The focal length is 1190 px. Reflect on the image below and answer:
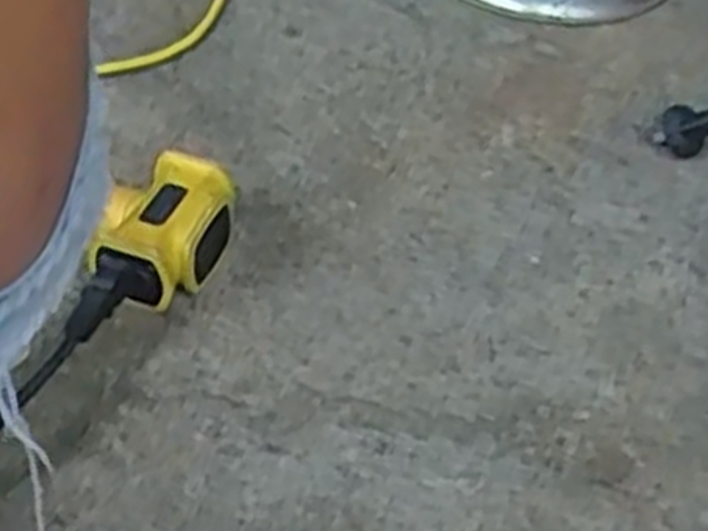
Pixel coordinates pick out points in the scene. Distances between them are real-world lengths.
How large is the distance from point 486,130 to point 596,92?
0.095 meters

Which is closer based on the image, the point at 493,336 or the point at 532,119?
the point at 493,336

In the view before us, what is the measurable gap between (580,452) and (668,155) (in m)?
0.257

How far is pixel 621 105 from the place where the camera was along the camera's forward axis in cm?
81.1

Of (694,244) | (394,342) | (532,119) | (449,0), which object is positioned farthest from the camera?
(449,0)

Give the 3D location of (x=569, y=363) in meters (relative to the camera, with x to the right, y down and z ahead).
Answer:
(0.114, 0.052, 0.631)

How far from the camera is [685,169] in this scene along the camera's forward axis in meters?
0.763

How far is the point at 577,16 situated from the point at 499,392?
1.211 ft

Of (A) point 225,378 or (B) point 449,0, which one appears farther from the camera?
(B) point 449,0

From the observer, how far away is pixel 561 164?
0.766 meters

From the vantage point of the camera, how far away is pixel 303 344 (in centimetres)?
62.5

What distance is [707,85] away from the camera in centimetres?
82.7

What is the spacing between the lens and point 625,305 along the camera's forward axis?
67.2cm

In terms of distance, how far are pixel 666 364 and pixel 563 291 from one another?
7.3 centimetres

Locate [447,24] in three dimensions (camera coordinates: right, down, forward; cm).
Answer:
(6.7, -17.2, 85.5)

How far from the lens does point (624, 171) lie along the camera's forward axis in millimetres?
758

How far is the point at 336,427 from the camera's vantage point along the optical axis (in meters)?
0.593

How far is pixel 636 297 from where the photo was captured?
26.68 inches

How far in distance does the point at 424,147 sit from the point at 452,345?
0.559 ft

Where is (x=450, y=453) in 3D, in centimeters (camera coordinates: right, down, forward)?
(4.8, 9.3, 58.6)

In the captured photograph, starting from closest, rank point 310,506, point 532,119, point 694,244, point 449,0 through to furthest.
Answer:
point 310,506
point 694,244
point 532,119
point 449,0

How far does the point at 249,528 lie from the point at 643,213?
32.6cm

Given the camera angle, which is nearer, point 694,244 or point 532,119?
point 694,244
